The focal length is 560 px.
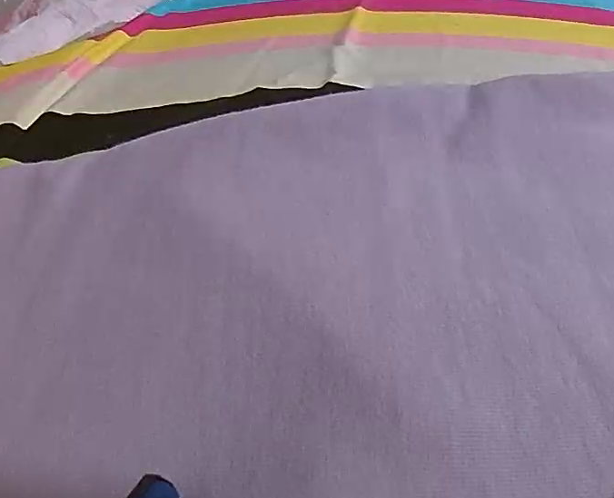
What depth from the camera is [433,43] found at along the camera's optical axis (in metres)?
0.291

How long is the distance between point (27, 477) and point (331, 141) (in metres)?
0.143

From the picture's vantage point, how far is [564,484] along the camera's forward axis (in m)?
0.102

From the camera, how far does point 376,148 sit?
19.0cm

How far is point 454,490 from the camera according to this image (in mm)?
106

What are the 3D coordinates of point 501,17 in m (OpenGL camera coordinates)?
(0.116, 0.151, -0.321)

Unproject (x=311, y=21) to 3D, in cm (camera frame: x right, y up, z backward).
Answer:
(-0.2, 14.7, -34.2)

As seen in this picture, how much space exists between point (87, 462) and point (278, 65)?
22.6 cm

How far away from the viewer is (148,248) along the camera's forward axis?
17.5cm

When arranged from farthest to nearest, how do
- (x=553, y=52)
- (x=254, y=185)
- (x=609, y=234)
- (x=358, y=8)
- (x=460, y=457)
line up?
(x=358, y=8) > (x=553, y=52) > (x=254, y=185) > (x=609, y=234) > (x=460, y=457)

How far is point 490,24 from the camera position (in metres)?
0.311

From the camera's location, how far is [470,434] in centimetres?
11.4

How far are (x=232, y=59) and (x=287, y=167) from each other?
14.9 cm

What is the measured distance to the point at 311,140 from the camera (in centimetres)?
19.7

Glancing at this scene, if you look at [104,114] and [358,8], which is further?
[358,8]

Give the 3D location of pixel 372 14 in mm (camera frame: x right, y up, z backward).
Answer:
(37, 152, -339)

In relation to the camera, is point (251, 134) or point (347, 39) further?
point (347, 39)

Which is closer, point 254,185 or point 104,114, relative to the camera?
point 254,185

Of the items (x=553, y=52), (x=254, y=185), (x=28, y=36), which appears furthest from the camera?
(x=28, y=36)

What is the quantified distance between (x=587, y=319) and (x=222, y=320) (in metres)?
0.096

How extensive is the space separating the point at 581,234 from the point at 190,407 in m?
0.120

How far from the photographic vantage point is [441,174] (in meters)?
0.178

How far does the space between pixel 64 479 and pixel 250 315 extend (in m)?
0.066
